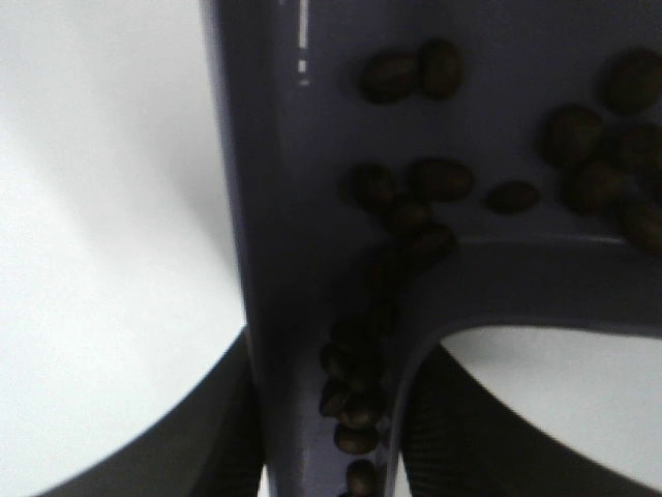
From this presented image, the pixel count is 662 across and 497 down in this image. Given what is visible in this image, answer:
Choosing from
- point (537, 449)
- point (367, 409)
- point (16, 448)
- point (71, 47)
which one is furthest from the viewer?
point (16, 448)

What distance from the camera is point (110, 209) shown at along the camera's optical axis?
121 mm

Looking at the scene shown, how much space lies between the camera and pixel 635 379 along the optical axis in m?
0.119

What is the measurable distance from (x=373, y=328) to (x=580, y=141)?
0.187 feet

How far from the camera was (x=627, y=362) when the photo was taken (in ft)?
0.382

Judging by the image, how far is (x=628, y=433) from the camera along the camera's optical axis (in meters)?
0.127

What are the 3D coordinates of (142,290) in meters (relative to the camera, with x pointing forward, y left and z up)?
(0.133, 0.048, -0.017)

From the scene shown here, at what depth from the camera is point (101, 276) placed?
133mm

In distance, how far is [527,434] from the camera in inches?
2.86

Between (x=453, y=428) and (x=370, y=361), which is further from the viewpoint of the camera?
(x=370, y=361)

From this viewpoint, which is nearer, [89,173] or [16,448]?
[89,173]

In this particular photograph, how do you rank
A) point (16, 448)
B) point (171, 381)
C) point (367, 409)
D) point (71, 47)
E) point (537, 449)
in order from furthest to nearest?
1. point (16, 448)
2. point (171, 381)
3. point (367, 409)
4. point (71, 47)
5. point (537, 449)

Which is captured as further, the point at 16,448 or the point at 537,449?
the point at 16,448

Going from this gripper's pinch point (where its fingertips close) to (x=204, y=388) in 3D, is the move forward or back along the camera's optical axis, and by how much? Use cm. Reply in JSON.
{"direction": "back", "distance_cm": 3.4}

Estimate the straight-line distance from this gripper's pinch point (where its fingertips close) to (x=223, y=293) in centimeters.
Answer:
3.1

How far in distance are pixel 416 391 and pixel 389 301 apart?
20 mm

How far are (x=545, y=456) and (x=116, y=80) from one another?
9.9 cm

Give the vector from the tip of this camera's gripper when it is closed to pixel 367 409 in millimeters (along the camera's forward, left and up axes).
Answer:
(1, -9, -12)

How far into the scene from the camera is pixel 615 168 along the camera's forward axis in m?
0.099

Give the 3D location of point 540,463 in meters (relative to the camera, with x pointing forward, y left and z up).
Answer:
(0.065, -0.027, -0.030)

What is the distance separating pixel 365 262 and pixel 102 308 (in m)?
0.076

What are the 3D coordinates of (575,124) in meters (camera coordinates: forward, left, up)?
(0.094, -0.045, 0.019)

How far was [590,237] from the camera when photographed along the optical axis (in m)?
0.107

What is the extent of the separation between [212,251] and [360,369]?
1.74 inches

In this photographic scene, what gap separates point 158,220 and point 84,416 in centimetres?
9.2

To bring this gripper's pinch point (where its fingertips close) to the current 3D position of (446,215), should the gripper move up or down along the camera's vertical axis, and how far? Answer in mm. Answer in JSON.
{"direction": "up", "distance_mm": 34}

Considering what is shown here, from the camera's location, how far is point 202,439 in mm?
73
